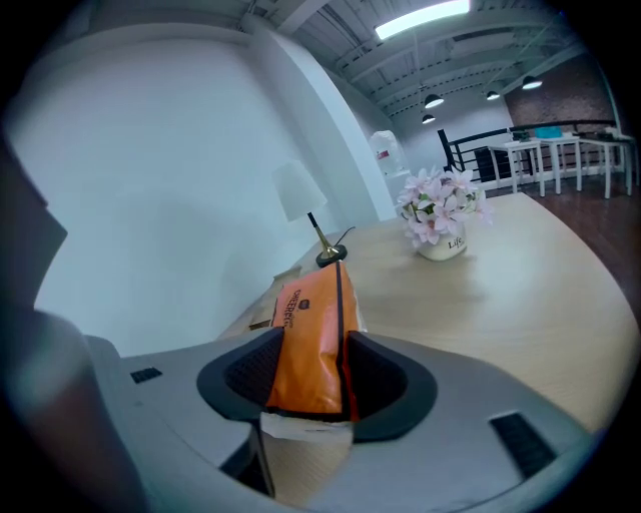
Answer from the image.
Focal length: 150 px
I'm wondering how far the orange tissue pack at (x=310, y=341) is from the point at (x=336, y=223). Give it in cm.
100.0 cm.
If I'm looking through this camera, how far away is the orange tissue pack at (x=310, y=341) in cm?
9.8 cm.
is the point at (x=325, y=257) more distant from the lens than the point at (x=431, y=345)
Yep.
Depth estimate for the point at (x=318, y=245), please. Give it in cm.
81.8 cm.
